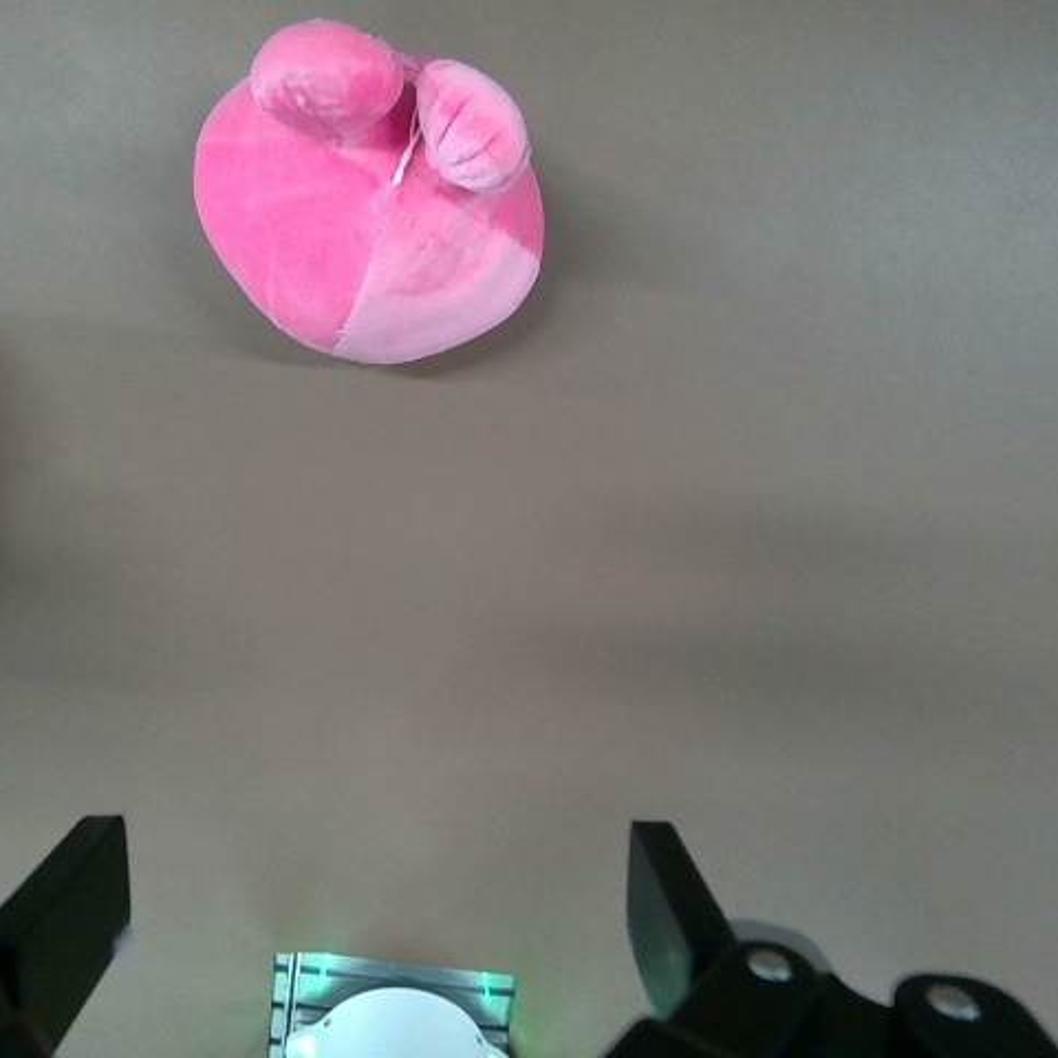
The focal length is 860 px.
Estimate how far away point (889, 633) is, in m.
0.595
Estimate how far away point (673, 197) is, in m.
0.512
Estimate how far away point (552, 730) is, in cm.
62.0
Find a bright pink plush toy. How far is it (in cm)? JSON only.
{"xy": [366, 192], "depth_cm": 37.3}
